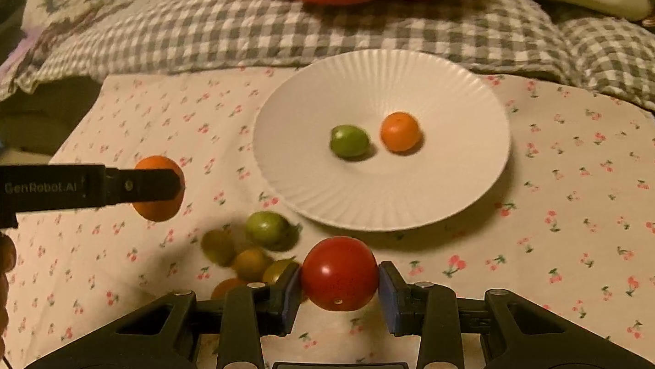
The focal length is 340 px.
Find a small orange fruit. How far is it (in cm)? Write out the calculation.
Location: (400, 131)
Edge pixels: (392, 112), (408, 153)
Apparent span = sqrt((408 - 392)**2 + (153 - 112)**2) = 44 px
Actual span ~ 3.7 cm
Depth = focal length * actual span / apparent span = 340 * 3.7 / 44 = 28.6 cm
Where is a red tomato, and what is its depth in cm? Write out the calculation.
Location: (338, 272)
Edge pixels: (339, 236), (339, 311)
Apparent span = 311 - 236 = 75 px
Actual span ~ 3.1 cm
Depth = focal length * actual span / apparent span = 340 * 3.1 / 75 = 14.1 cm
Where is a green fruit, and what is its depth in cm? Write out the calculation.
Location: (349, 142)
Edge pixels: (330, 141), (369, 141)
Apparent span = 369 - 330 = 39 px
Actual span ~ 3.3 cm
Depth = focal length * actual span / apparent span = 340 * 3.3 / 39 = 28.8 cm
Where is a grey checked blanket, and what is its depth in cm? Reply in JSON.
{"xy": [249, 22], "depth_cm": 40.5}
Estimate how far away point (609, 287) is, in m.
0.194
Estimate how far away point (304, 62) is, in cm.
38.6
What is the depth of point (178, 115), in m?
0.383
